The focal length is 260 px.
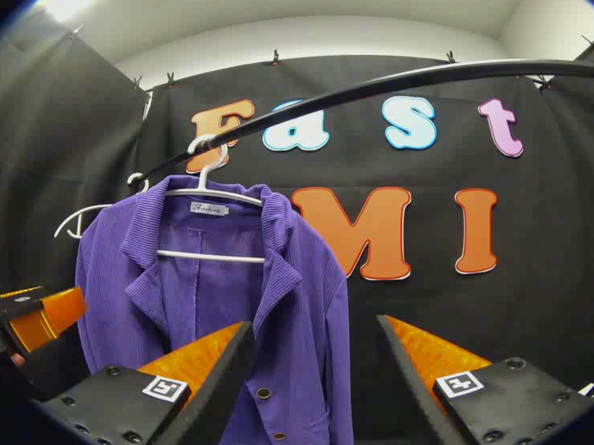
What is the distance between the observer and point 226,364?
0.10 m

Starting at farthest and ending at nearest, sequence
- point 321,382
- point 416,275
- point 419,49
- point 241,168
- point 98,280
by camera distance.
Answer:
point 419,49 → point 241,168 → point 416,275 → point 321,382 → point 98,280

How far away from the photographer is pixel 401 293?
72.1 cm

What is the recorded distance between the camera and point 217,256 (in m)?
0.35

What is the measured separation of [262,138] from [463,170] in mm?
733

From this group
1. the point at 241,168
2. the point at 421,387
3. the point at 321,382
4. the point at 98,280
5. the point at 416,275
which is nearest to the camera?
the point at 421,387

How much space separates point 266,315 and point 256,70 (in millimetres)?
1134

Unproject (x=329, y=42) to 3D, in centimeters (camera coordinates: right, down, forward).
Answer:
(19.3, -131.2, 125.8)

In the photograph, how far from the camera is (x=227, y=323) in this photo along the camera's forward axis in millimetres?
375

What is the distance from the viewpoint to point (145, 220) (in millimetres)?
316

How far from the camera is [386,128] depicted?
809 mm

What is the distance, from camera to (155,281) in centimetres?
30.9

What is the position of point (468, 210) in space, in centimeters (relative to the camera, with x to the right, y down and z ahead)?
(56.9, -4.0, 71.3)

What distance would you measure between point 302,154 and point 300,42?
116.0 centimetres

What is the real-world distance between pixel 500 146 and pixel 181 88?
146.9 cm

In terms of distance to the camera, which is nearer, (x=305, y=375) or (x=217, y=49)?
(x=305, y=375)

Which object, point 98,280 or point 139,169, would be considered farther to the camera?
point 139,169

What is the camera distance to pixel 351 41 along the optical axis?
124.1 centimetres

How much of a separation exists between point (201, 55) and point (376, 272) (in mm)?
1892

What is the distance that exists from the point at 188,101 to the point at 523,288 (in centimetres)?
164.7

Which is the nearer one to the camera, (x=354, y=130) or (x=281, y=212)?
(x=281, y=212)

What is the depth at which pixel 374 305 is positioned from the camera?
0.73 m

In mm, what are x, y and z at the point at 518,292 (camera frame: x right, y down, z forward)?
(785, 301, 629)
